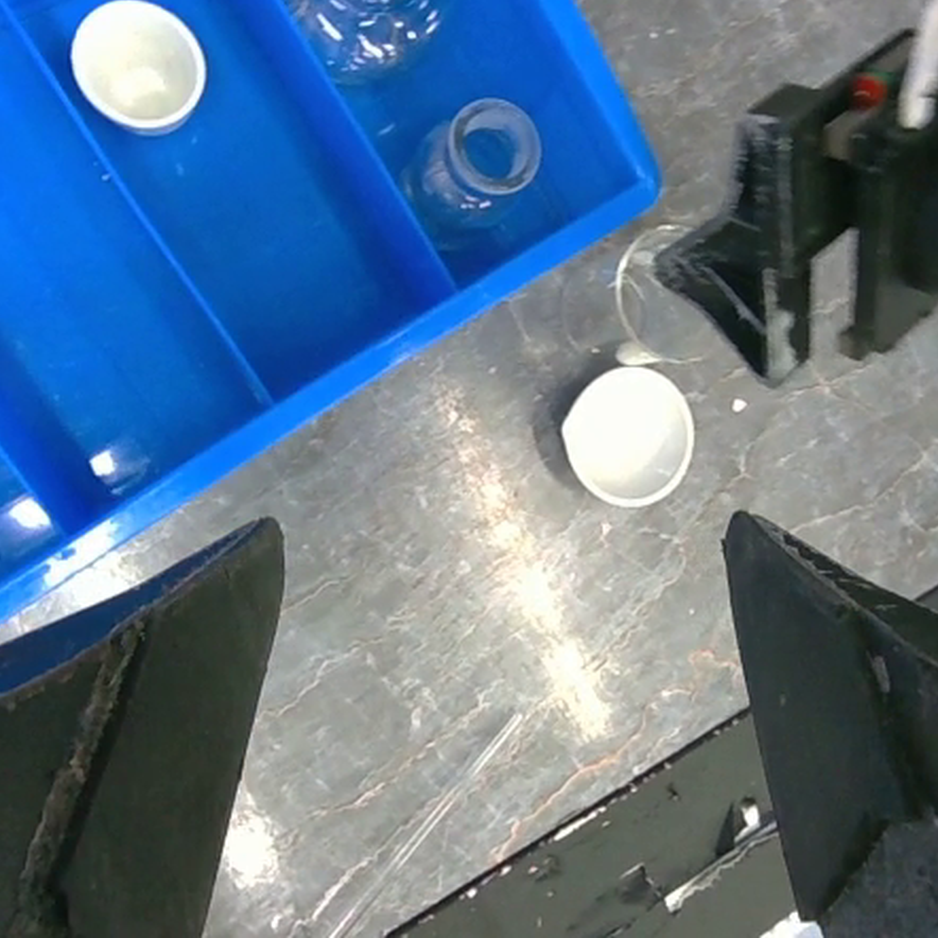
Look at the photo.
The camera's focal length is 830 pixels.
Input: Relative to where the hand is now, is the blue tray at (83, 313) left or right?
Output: Left.
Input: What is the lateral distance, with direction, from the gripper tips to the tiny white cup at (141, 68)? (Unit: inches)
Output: 5.5 in to the left.
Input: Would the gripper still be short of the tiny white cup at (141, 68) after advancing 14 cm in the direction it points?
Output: Yes.
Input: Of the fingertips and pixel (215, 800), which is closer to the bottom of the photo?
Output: Pixel (215, 800).
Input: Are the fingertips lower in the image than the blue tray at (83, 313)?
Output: Yes.
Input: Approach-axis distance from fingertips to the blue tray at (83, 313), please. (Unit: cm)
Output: 16.8 cm.
